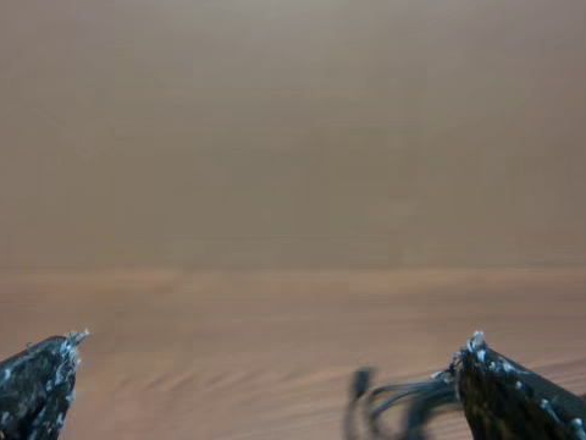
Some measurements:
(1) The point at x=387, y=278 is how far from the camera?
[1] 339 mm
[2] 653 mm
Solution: 2
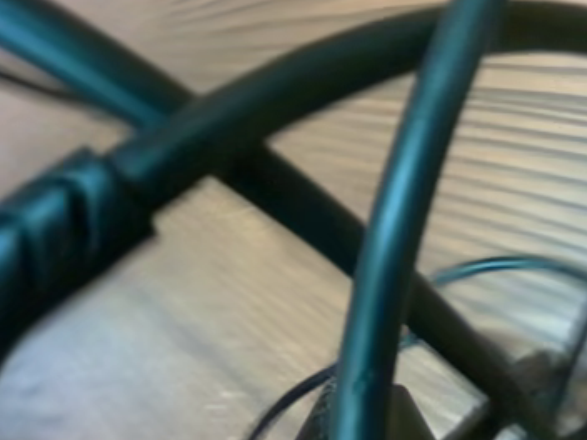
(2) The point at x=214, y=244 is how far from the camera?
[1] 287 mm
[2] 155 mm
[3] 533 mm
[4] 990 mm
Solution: 1
